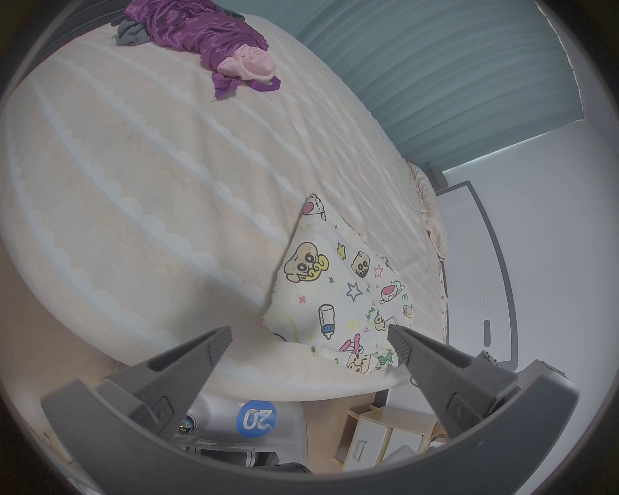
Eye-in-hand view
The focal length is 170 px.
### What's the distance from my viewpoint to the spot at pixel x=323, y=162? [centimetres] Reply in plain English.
Measured from the camera, the spot at pixel x=323, y=162 is 31.0 cm away.

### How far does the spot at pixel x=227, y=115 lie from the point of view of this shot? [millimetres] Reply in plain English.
Along the camera's viewing axis, the spot at pixel x=227, y=115 is 191 mm out.

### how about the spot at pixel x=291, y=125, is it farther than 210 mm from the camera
yes

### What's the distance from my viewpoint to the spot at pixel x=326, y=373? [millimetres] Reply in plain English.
Seen from the camera, the spot at pixel x=326, y=373 lies at a depth of 194 mm.

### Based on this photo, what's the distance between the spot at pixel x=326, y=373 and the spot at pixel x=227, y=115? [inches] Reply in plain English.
Taking depth into account, the spot at pixel x=326, y=373 and the spot at pixel x=227, y=115 are 15.5 in apart.

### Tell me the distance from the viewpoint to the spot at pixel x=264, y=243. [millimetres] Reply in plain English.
The depth of the spot at pixel x=264, y=243 is 185 mm.

